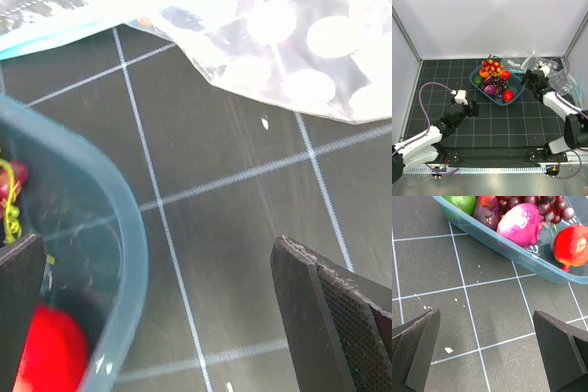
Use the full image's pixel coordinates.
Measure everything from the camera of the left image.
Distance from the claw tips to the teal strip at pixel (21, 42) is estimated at 24 cm.
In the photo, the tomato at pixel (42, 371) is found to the left of the gripper.
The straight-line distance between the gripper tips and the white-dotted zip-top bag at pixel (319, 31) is 20 cm.
